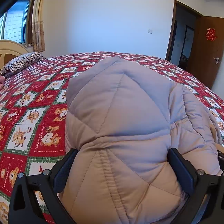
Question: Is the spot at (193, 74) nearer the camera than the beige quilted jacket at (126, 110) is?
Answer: no

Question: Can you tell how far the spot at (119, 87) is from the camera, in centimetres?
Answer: 10.7cm

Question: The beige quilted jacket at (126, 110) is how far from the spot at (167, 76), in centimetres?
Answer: 49.5cm

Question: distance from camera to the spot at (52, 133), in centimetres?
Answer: 18.6cm

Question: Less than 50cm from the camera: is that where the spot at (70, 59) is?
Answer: no

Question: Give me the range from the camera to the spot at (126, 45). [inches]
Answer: 68.7in

